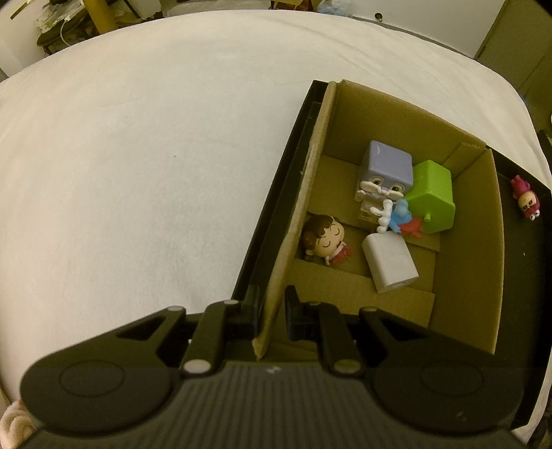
Operator: Would it be wrong to say the white block at (386, 251) is in the right half of the picture?
Robot: no
Operator: Is a small rightward camera yaw a good way to centre the cardboard box at (455, 298)?
Robot: yes
Operator: Does dragging the green block at (430, 197) leftward take it away from the middle of the image?
Robot: no
Operator: If the brown-haired doll started tipping sideways toward the green block at (430, 197), which side of the brown-haired doll, right or left as the camera sees it, would need a brace?
Robot: right
